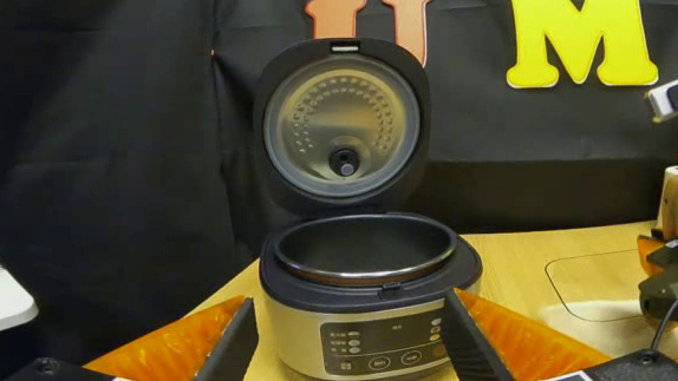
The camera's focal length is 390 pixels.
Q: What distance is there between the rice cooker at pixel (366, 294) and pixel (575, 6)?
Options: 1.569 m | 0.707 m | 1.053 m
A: 0.707 m
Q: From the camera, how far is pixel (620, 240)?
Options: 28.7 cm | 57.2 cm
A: 57.2 cm
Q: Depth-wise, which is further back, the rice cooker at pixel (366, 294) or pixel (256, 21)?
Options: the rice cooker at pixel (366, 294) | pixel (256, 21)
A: pixel (256, 21)
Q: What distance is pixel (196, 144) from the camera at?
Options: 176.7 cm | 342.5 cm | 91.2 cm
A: 91.2 cm
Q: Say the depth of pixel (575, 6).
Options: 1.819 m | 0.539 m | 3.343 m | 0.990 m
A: 0.539 m
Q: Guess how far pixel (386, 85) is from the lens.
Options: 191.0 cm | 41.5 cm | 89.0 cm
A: 41.5 cm
